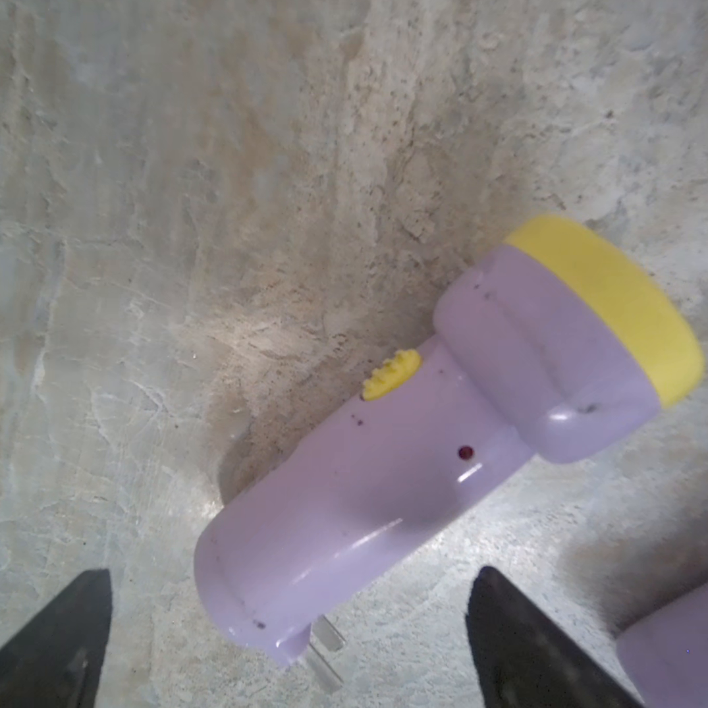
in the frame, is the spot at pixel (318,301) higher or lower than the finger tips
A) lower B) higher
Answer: B
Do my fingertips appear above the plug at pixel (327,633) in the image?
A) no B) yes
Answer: B
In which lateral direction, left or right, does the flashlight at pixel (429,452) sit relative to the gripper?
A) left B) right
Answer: B
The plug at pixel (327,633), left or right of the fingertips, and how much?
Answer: 13 mm to the right
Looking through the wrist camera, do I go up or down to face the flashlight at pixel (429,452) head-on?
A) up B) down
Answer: A
